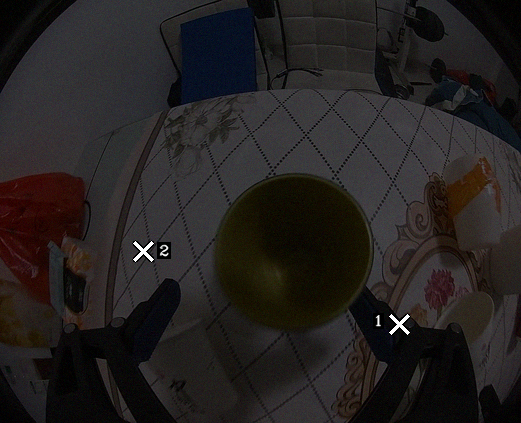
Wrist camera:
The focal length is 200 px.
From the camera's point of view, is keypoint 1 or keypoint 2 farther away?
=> Keypoint 2
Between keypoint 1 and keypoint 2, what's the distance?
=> 25.7 cm
